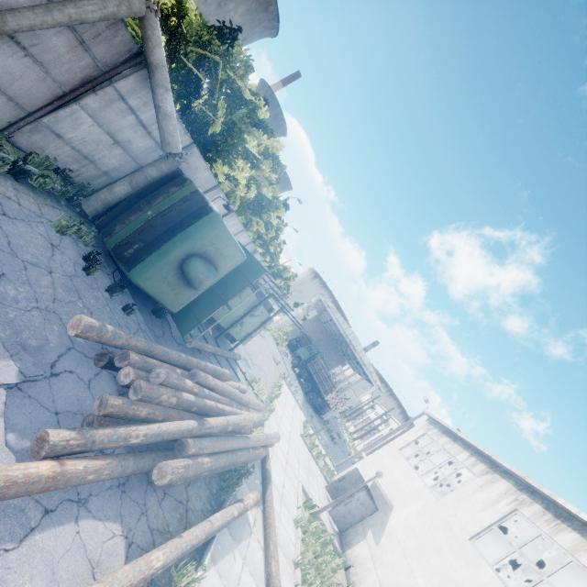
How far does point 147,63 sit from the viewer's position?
6559 millimetres

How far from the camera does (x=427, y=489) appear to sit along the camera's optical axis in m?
13.9

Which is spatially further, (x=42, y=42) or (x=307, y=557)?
(x=307, y=557)

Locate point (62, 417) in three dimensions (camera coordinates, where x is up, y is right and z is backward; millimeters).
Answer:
(-1819, -3377, -4297)

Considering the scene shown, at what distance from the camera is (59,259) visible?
6227 millimetres

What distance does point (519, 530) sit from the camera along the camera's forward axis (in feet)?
59.8

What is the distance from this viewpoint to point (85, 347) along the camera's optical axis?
5523 millimetres

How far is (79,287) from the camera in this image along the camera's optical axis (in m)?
6.33

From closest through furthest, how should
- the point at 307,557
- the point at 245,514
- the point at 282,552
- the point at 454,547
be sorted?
1. the point at 245,514
2. the point at 282,552
3. the point at 307,557
4. the point at 454,547

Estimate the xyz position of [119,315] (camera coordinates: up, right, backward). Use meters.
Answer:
(-0.55, -4.25, -7.17)

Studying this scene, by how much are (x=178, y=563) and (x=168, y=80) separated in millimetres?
9674

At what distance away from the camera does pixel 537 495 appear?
35.0 ft

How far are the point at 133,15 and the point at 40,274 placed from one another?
211 inches

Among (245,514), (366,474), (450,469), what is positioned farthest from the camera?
(450,469)

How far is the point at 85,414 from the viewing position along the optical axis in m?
4.70

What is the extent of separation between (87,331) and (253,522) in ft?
21.5

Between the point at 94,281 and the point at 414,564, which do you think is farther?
the point at 414,564

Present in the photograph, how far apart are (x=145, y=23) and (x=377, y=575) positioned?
18293 millimetres

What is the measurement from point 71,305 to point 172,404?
9.19 feet

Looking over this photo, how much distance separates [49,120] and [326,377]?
30.9m

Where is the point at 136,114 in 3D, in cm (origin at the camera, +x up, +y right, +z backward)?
(470, -412, -770)

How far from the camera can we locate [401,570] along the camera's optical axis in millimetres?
10883

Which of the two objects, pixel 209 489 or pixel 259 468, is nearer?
pixel 209 489
